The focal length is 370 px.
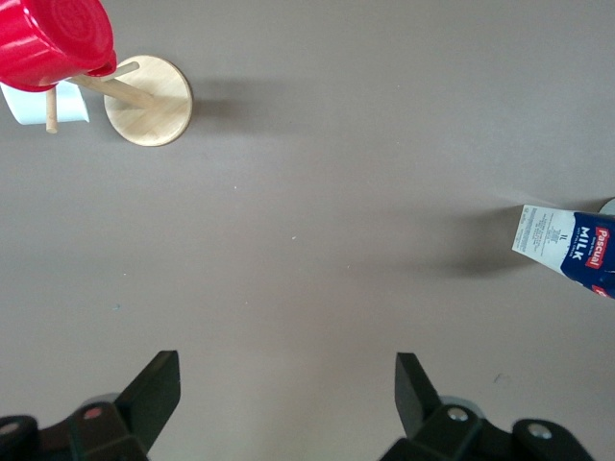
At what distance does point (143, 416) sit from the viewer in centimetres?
12.0

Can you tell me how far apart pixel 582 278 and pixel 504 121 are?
0.242 metres

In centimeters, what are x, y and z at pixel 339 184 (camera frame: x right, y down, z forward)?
(4.3, -7.4, 55.3)

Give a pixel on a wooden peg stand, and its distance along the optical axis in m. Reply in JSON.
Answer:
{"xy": [149, 101], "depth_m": 0.518}

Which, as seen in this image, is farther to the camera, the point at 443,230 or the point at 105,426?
the point at 443,230

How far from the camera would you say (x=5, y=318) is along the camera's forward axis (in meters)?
0.605

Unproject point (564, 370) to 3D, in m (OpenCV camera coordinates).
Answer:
(0.410, 0.219, 0.595)

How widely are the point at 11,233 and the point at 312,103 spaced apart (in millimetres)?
511

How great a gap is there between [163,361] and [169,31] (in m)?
0.530

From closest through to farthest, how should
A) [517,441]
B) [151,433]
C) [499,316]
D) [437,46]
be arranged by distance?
[517,441]
[151,433]
[437,46]
[499,316]

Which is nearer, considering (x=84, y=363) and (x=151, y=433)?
(x=151, y=433)

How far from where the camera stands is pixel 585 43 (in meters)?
0.511

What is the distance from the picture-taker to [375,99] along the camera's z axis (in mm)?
531

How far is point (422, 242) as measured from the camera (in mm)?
565

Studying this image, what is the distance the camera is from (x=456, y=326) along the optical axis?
587 millimetres

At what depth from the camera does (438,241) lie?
1.851 feet

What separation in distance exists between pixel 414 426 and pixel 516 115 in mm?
538

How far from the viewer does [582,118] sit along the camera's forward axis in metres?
0.528
